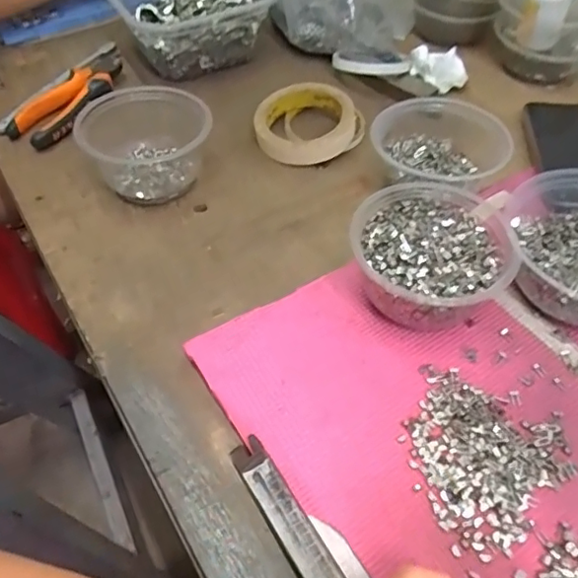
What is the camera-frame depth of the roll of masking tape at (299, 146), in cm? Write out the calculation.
Opposite edges: (253, 124), (357, 124)
Actual span across the line of sight ≈ 10.4 cm
Span in pixels = 357 − 253 = 104 px
Focal length ≈ 580 px
Distance from the camera = focal length × actual span / span in pixels = 580 × 10.4 / 104 = 58.0 cm
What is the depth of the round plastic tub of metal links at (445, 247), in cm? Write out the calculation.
Opposite edges: (353, 252), (519, 252)
Actual span across the line of sight ≈ 12.6 cm
Span in pixels = 519 − 353 = 166 px
Distance from the camera = focal length × actual span / span in pixels = 580 × 12.6 / 166 = 44.0 cm
